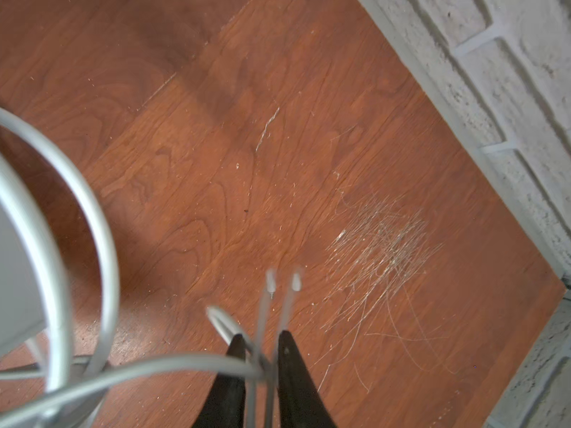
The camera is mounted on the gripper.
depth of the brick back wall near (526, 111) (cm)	31.3
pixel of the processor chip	processor chip not found
